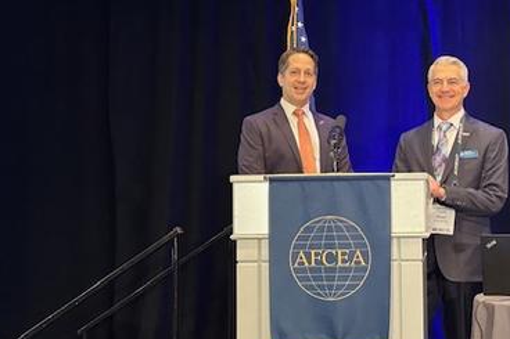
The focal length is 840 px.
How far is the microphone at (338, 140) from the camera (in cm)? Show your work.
Opposite edges: (338, 115), (339, 172)
Actual span across the line of sight ≈ 18.3 cm
Apparent span = √((339 - 338)² + (172 - 115)²) = 57 px
Distance = focal length × actual span / apparent span = 840 × 18.3 / 57 = 269.7 cm
